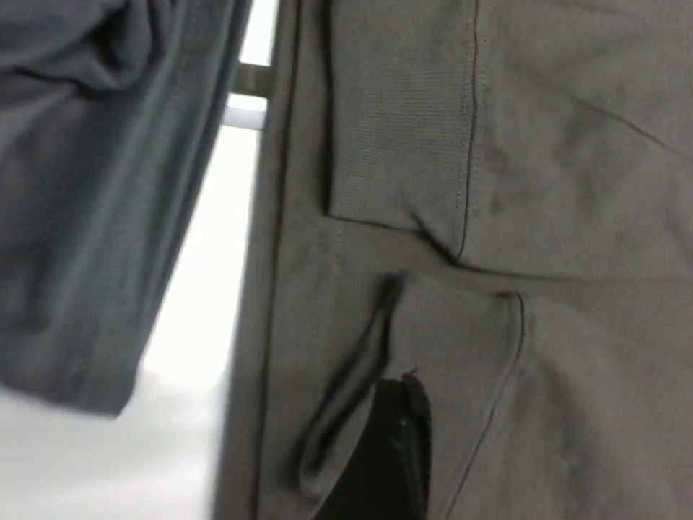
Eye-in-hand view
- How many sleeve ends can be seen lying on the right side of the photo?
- Two sleeve ends
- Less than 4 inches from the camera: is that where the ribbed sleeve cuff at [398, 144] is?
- no
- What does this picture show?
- A close view of a grey-brown garment with its sleeves laid over it, next to a dark bluish piece of fabric on a white surface, with a black gripper tip at the bottom.
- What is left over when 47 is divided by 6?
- The remainder is 5.
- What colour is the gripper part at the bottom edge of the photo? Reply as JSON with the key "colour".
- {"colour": "black"}
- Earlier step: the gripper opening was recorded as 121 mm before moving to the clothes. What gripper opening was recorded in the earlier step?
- 121 mm
